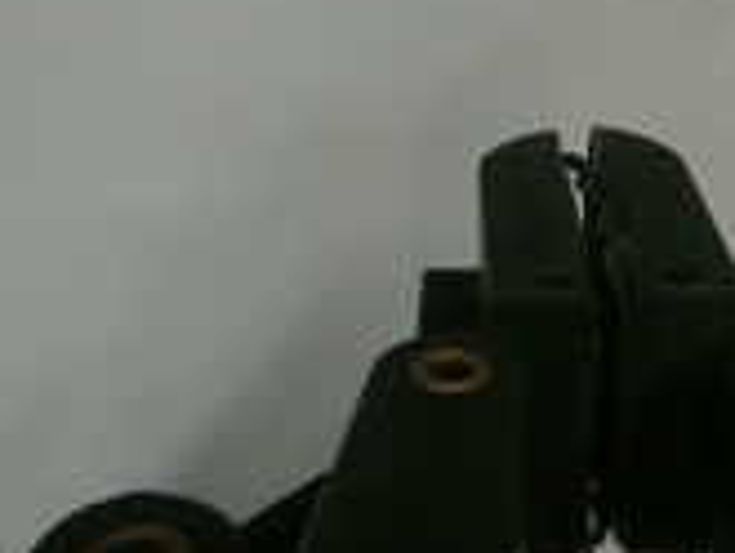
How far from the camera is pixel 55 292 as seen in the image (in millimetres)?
201

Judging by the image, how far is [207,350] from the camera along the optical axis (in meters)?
0.194

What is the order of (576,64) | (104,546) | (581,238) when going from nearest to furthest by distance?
(104,546), (581,238), (576,64)

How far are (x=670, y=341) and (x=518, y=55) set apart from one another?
0.476ft

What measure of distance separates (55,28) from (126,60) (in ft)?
0.063

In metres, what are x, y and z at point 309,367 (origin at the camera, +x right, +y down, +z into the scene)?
(-0.010, 0.017, 0.191)

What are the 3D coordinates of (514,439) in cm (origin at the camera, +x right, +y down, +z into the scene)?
(1.0, 1.1, 6.6)

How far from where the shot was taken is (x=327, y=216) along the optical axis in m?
0.201

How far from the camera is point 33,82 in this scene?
21.9 centimetres

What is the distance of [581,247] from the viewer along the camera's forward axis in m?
0.083

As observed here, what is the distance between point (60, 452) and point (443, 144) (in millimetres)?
96

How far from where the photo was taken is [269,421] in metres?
0.188

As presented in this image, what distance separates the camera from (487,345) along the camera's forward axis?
7.4 centimetres

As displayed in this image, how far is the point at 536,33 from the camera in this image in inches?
8.35

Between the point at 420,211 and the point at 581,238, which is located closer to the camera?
the point at 581,238

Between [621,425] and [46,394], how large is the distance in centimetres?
14.1

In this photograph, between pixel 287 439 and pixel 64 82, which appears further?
pixel 64 82
